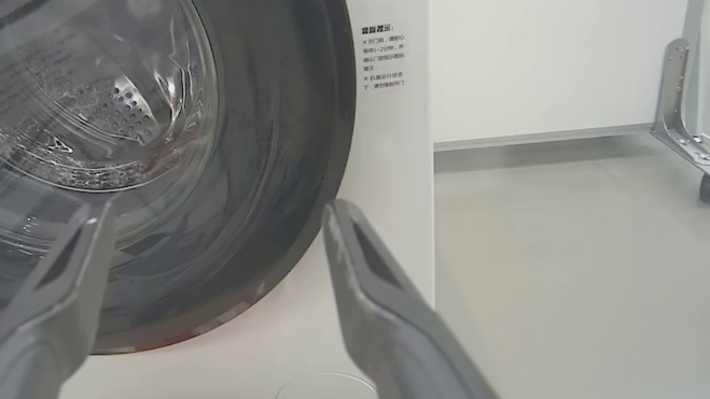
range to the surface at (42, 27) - 37.5 cm.
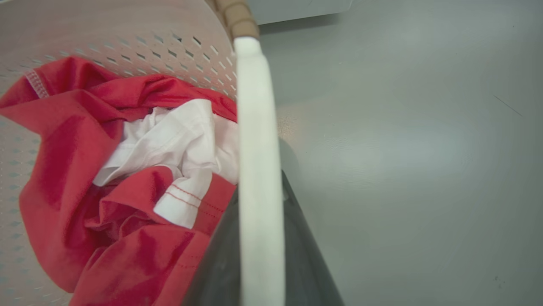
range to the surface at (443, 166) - 27.0 cm.
